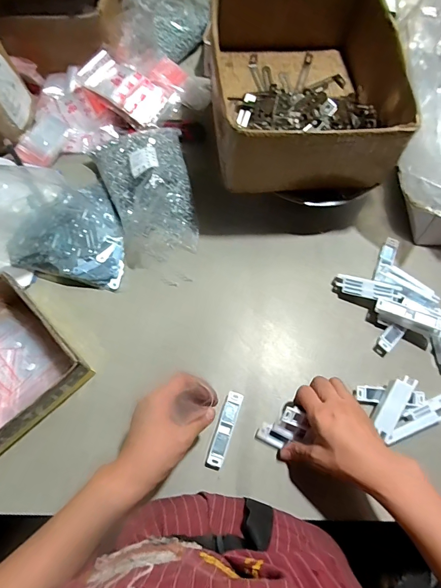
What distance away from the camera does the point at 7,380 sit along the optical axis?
0.507m

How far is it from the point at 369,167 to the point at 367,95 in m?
0.163

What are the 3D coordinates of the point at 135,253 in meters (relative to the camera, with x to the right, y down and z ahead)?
(-0.138, -0.066, 0.616)

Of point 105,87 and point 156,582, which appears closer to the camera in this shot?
point 156,582

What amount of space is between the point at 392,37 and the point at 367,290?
35.9cm

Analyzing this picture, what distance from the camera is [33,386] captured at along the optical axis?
0.507 metres

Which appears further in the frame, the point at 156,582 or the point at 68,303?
the point at 68,303

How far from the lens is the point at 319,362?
1.847ft

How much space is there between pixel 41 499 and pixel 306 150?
566 millimetres

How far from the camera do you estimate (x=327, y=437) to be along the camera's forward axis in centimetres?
43.1

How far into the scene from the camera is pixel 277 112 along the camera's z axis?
0.579 meters

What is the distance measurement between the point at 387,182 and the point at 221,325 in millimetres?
369

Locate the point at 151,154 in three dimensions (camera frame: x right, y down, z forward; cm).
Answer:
(-10.4, -21.1, 57.4)

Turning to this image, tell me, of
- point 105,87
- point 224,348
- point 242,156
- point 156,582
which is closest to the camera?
point 156,582

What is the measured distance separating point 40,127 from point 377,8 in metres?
0.569

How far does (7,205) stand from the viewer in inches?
22.87

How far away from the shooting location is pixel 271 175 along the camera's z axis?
53.9 cm

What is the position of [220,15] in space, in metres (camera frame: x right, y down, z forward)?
(0.000, -0.437, 0.596)

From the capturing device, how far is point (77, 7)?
65.3 centimetres

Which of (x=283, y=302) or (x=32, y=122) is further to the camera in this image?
(x=32, y=122)

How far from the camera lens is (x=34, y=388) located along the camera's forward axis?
0.506 metres

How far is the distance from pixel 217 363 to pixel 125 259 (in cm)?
21.8

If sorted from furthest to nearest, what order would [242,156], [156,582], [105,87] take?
[105,87] > [242,156] > [156,582]
